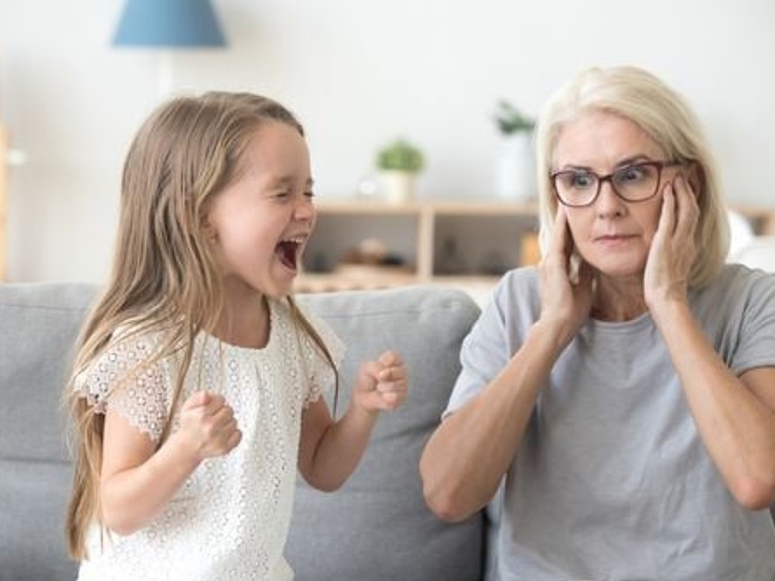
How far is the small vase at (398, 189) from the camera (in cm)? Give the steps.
Endpoints: (379, 180), (416, 180)
Physical span ≈ 13.3 cm
Span in pixels = 416 - 379 = 37 px
Focal length ≈ 1680 px
Distance = focal length · physical span / span in pixels = 1680 · 13.3 / 37 = 603.9 cm
